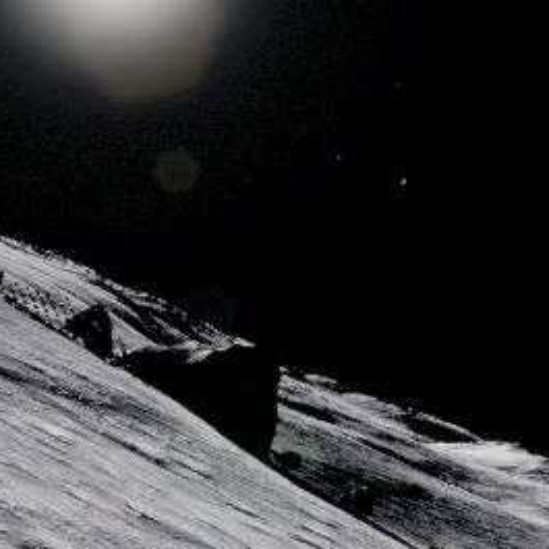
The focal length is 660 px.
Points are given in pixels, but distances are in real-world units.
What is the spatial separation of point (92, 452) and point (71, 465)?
196cm

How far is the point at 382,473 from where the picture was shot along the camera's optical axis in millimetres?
83136

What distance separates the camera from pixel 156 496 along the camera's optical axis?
15722mm

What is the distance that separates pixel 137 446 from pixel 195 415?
59.5 ft

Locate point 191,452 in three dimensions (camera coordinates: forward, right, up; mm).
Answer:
(22959, -3008, -6094)

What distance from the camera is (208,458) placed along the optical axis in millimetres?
23334

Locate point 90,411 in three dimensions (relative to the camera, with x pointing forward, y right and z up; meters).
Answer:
(21.53, -6.20, -4.51)

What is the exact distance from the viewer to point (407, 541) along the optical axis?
30.0m

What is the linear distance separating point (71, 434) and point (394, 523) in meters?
53.0

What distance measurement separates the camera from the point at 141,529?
12947 mm

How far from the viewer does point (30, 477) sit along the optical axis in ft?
41.4

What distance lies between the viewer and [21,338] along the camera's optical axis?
1168 inches

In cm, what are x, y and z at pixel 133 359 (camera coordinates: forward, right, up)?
(4641, -1024, -601)

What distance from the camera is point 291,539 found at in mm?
17790

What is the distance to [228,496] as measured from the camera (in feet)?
63.0
